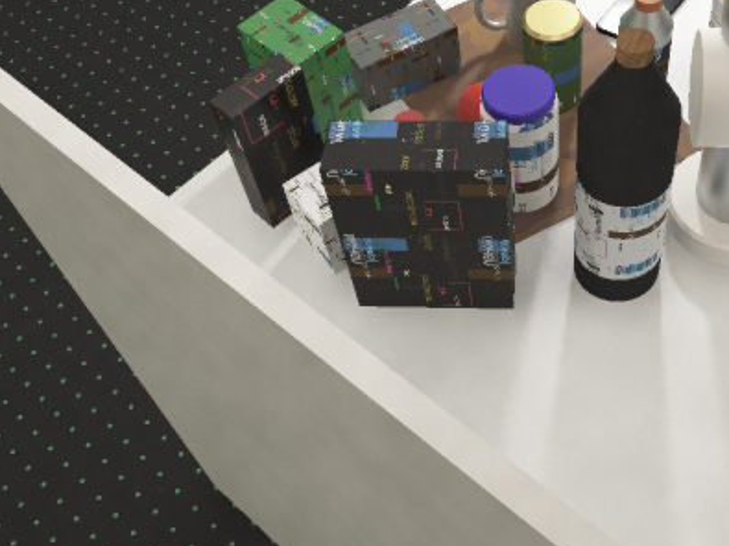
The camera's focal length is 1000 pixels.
Is point <360, 52> nearer than 2 meters to the camera or not? Write 1 for yes and 0 for no.
Answer:
1
What's the difference between how far the box at pixel <403, 52> is and how far point <462, 454> is from the camera, in metres?
Answer:
About 0.634 meters.
What's the extra depth of point <310, 124> beyond the bottle at pixel <624, 172>, in metres?
Answer:
It's 0.228 meters deeper.
Given point <135, 166> and point <499, 305>, return the one farther from the camera.
Answer:
Looks like point <135, 166>.
I want to know how far point <685, 183> is from the camera. In metres, please.
Answer:
About 1.026 meters.
Any idea how far the box at pixel <403, 52> is from the bottle at pixel <624, 172>, in metres?
Answer:
~0.397 meters
How far away does point <525, 545> sit from the point where this was shot, in metres?
Answer:
Approximately 0.520 meters.
Could you work out the distance between point <685, 183> and point <525, 545>, in metres?
Answer:
Straight line: 0.613 meters.
